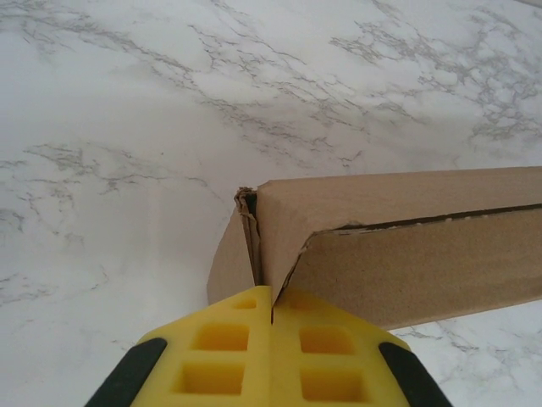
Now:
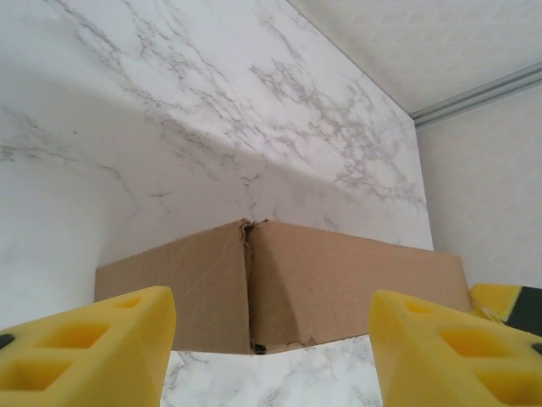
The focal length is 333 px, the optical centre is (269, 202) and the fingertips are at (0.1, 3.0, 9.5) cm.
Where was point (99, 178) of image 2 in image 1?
[188, 189]
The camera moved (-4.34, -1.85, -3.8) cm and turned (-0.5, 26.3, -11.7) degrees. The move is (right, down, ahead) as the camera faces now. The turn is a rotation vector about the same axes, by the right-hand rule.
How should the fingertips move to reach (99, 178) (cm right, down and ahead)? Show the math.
Match in image 1: (188, 189)
Lens distortion: small
With the camera's turn undone = (188, 189) rotated by (0.5, -26.3, 11.7) degrees = (-2, 143)
Disparity in x = -2 - 99 = -101 px
Pixels from centre = -2 - 269 = -271 px
Depth = (focal length · move right - pixels from centre · move ahead) / disparity = (333 · (-4.34) - (-271) · (-3.8)) / (-101) = (-1445.22 - 1029.8) / (-101) = -2475.02 / (-101) = 24.5 cm
Right of the camera = (x - centre x) · depth / focal length = (99 - 269) · 24.5 / 333 = -12.5 cm
Down from the camera = (y - centre y) · depth / focal length = (178 - 202) · 24.5 / 333 = -1.8 cm
From the fingertips = (right, down, depth) - fingertips = (-12.5, -1.8, 24.5) - (0.1, 3.0, 9.5) = (-12.6, -4.8, 15.0) cm
Would the fingertips close on that exact spot? no
